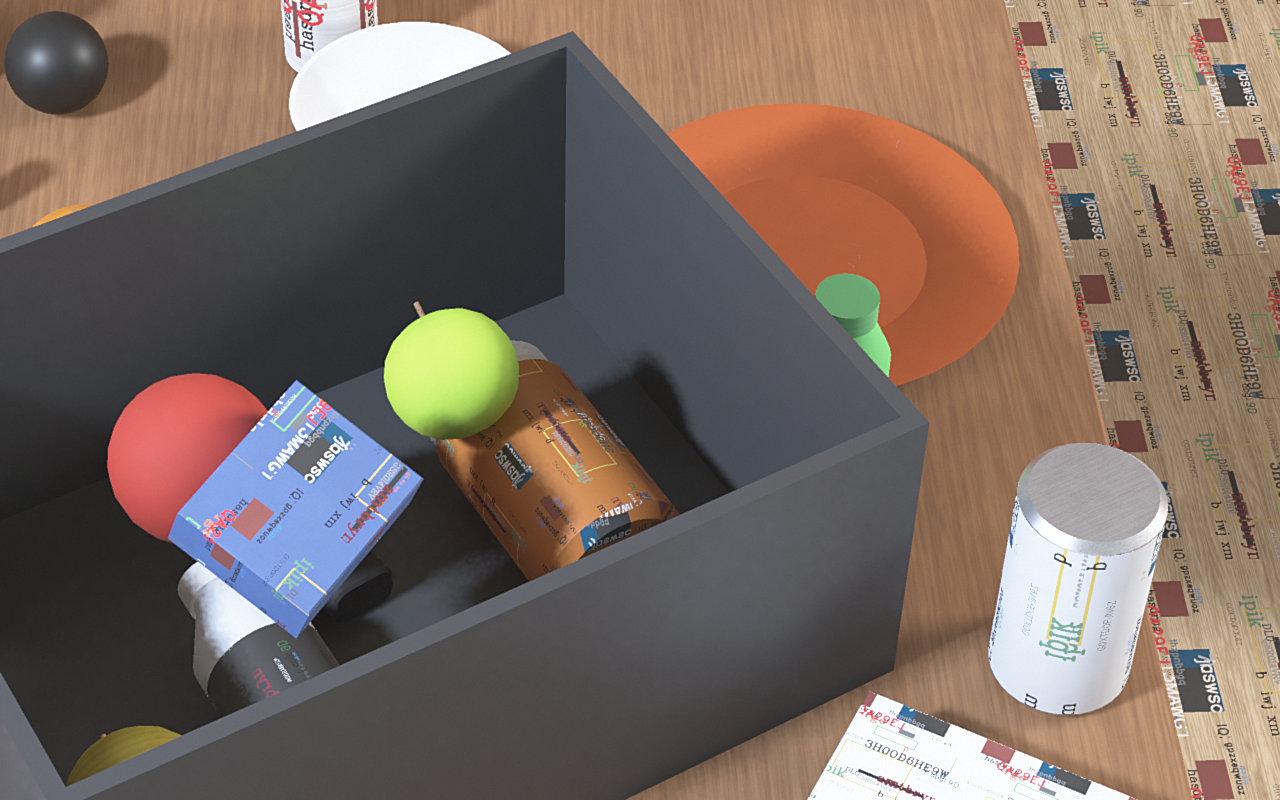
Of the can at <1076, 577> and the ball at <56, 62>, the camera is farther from the ball.
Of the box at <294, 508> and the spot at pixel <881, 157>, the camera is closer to the box at <294, 508>.
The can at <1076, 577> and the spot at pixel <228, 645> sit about 0.37 meters from each other.
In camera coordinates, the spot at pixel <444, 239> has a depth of 1.43 meters.
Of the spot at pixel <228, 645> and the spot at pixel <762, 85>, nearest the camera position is the spot at pixel <228, 645>.
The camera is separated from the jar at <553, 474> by 1.32 meters.
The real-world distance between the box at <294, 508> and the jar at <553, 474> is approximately 0.16 meters.
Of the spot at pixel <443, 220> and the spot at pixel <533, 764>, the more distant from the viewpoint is the spot at pixel <443, 220>.
